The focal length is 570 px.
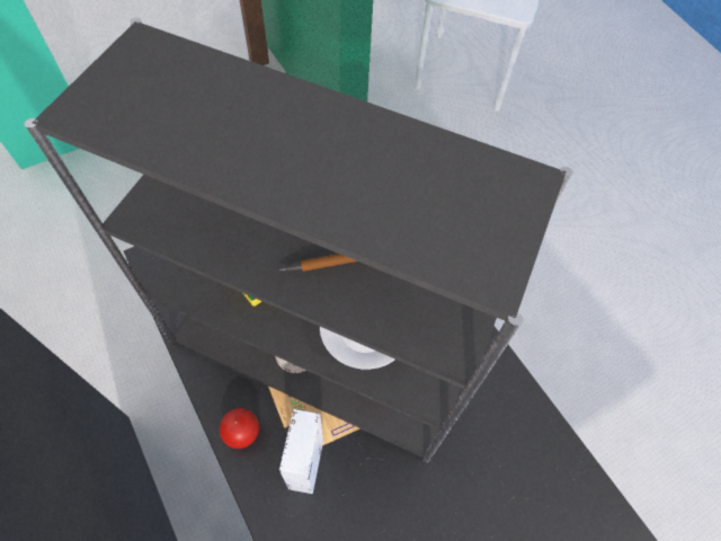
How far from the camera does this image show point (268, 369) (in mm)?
1055

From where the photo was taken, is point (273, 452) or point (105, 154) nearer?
point (105, 154)

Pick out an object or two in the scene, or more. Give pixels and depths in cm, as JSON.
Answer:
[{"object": "box", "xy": [302, 451], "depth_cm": 82.4}]

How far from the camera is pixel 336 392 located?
3.403ft

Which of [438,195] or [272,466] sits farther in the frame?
[272,466]

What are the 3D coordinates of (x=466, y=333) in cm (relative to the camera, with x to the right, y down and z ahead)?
(12.9, 7.6, 68.9)

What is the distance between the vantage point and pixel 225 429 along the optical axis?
95.5 centimetres

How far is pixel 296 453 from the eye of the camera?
32.37 inches

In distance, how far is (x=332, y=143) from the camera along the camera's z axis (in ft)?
1.907

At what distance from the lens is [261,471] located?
38.47 inches

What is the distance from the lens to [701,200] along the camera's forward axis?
93.16 inches

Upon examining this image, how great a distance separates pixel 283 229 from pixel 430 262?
0.142 meters

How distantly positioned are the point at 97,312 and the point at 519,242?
6.090ft

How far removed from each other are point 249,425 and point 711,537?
1.565m

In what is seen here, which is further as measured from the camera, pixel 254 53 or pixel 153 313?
pixel 254 53

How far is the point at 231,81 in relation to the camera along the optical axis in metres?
0.621

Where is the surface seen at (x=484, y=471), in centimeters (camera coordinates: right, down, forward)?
(21.7, 35.0, 98.9)

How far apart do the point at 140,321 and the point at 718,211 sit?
2316mm
